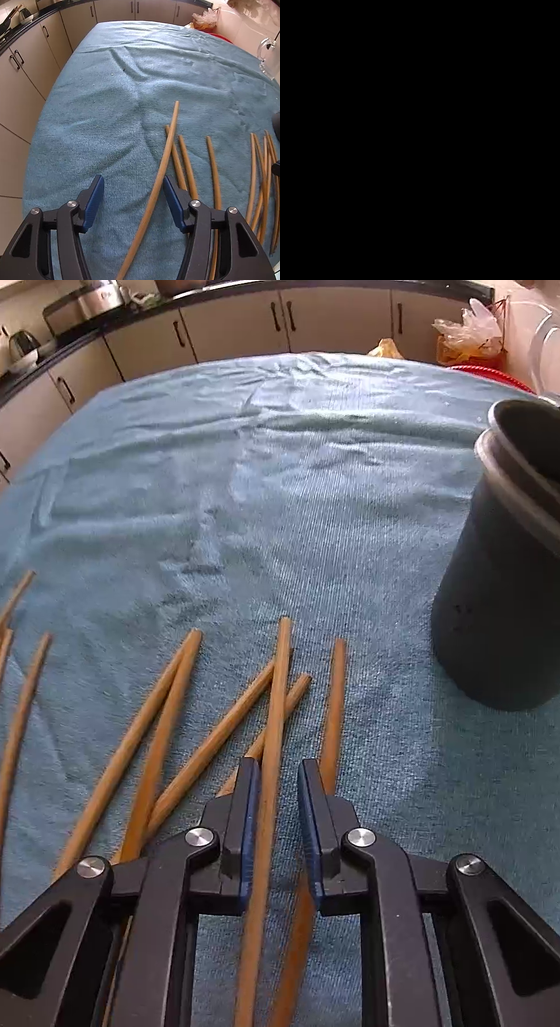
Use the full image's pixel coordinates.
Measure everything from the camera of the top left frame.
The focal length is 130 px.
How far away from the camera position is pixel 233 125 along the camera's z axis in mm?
160

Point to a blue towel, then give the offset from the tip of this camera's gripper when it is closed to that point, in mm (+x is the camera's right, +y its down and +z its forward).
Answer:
(113, 96), offset (-28, -94, 34)

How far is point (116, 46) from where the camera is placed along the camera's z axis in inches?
8.57

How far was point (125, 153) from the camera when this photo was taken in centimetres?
13.6

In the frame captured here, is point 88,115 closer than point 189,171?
No

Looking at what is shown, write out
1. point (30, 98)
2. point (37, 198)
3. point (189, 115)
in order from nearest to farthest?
point (37, 198), point (189, 115), point (30, 98)

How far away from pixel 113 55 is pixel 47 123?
0.163 meters

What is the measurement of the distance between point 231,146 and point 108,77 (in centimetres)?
19.9

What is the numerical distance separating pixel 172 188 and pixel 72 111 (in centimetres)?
14.5

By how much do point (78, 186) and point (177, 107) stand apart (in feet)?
0.486

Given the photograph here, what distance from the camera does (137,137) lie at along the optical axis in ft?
0.472

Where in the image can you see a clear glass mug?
[270, 57]

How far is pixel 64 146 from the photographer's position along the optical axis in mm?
133

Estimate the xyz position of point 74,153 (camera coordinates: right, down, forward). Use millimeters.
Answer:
(-71, 15, 131)

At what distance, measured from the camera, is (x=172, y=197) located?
8.8 centimetres

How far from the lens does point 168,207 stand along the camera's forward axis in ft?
0.383

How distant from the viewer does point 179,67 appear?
0.198m

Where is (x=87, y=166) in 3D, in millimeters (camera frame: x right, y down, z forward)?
(-54, 27, 127)

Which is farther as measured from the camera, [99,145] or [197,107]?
[197,107]
